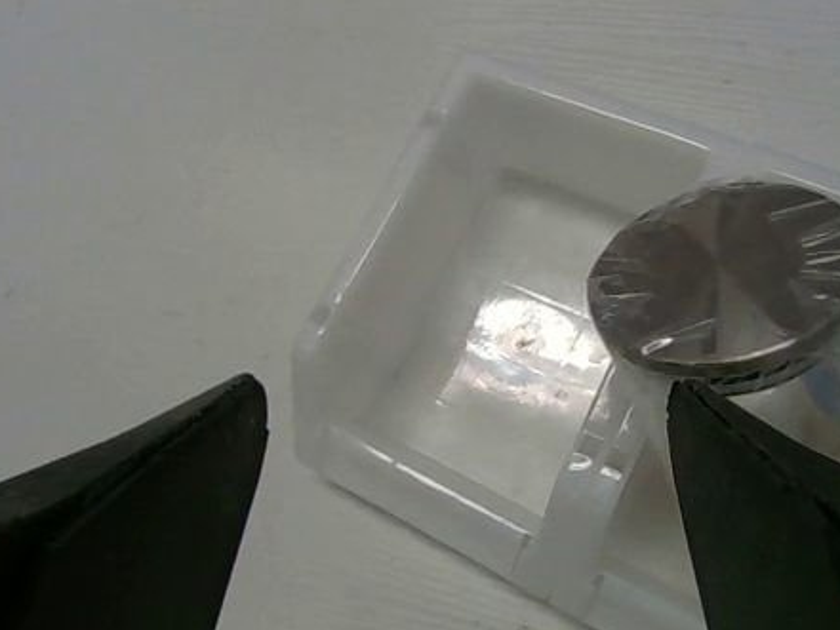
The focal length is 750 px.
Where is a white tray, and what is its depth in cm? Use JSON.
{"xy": [461, 396], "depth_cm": 33.9}
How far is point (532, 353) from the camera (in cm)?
33.9
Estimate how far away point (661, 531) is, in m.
0.301
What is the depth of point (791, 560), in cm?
8.7
